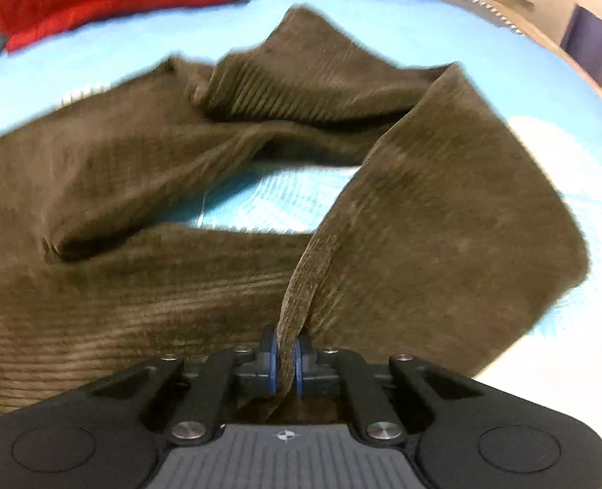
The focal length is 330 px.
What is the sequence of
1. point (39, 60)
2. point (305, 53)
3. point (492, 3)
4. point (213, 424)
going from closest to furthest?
point (213, 424) → point (305, 53) → point (39, 60) → point (492, 3)

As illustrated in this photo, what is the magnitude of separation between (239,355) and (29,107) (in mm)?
436

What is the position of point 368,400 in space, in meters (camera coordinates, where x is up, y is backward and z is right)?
(-0.035, -0.069, 0.016)

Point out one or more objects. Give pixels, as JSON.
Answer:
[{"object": "pant leg", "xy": [445, 225]}]

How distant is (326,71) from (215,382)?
29.3 cm

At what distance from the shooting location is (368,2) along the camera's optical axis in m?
0.520

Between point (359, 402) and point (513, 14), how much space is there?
124.6 centimetres

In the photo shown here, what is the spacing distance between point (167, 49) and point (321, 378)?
44.3 cm

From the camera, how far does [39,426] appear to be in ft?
0.146

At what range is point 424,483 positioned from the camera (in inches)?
1.64

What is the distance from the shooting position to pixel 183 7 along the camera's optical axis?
0.453m

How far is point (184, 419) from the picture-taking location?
5.8cm

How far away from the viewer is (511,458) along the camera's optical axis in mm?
42

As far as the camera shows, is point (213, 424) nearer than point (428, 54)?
Yes

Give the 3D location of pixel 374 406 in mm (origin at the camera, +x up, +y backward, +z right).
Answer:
(-35, -65, 16)

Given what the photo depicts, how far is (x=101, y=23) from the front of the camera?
423 millimetres

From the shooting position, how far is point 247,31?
1.300ft

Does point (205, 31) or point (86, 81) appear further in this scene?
point (205, 31)
